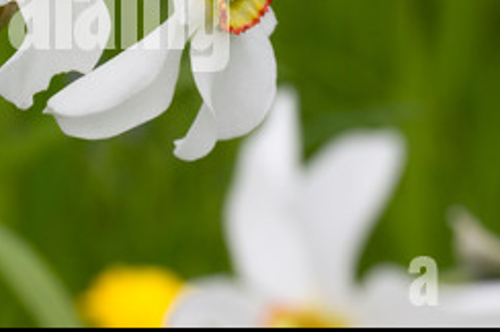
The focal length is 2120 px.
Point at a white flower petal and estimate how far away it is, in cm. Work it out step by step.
Position in the image: (271, 210)
Endpoints: (273, 300), (279, 93)
Size in the image = √((279 - 273)² + (300 - 93)²) = 207 px
Real size ≈ 3.5 cm
Depth = focal length · real size / size in the image = 2120 · 3.5 / 207 = 35.8 cm
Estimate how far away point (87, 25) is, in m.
0.314
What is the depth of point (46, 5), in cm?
31.5
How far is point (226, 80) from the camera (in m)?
0.320
